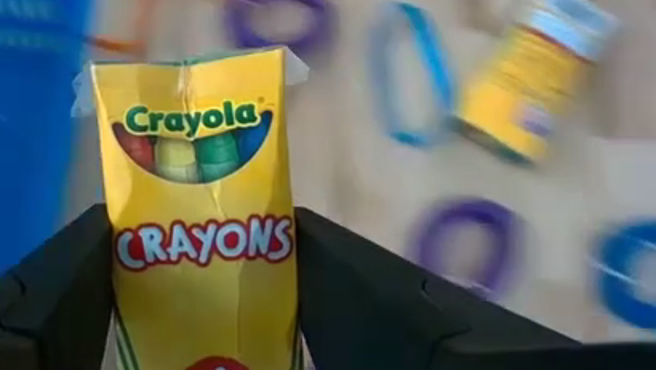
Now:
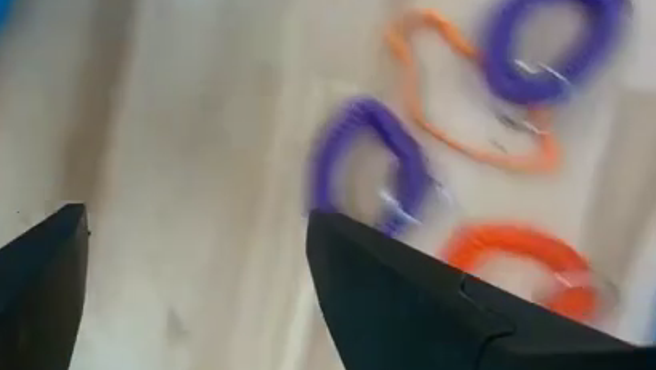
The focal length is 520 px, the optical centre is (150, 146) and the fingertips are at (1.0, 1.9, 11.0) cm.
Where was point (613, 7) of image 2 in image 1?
[506, 221]
